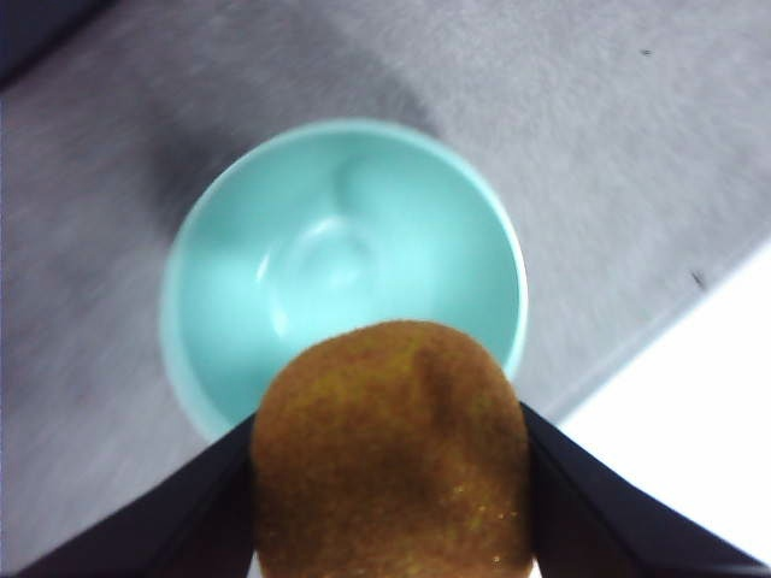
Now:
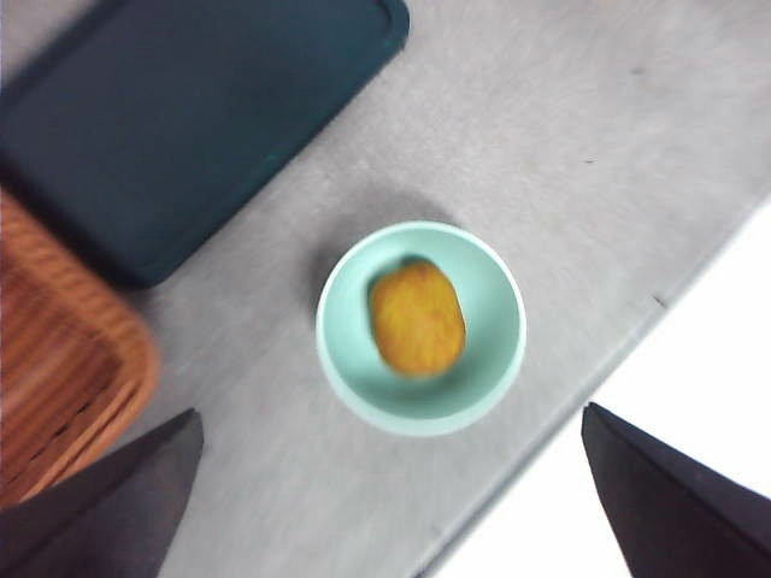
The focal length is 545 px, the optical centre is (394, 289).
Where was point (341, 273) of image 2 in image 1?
[226, 191]
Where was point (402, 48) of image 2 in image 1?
out of view
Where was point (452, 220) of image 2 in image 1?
[425, 121]
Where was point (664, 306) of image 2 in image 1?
[703, 288]
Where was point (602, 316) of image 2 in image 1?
[619, 292]
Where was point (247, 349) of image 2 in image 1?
[64, 294]
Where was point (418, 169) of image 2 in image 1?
[381, 20]
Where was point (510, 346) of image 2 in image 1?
[494, 346]
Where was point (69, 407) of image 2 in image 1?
out of view
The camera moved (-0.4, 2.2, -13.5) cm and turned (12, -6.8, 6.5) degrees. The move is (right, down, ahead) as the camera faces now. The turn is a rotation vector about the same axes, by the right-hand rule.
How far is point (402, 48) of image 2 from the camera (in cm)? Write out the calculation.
Match in image 1: out of view, so can't triangulate
Depth ~ 37.9 cm
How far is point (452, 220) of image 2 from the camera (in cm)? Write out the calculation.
Match in image 1: (425, 121)
Lens distortion: small
With the camera's turn undone = (425, 121) rotated by (-12, 6.8, -6.5) degrees = (476, 233)
Shift in x = 476 - 452 = 24 px
Pixels from centre = 476 - 394 = 82 px
Depth = (focal length * move right - pixels from centre * move ahead) / shift = (545 * (-0.4) - 82 * (-13.5)) / 24 = (-218 - (-1107)) / 24 = 889 / 24 = 37.0 cm
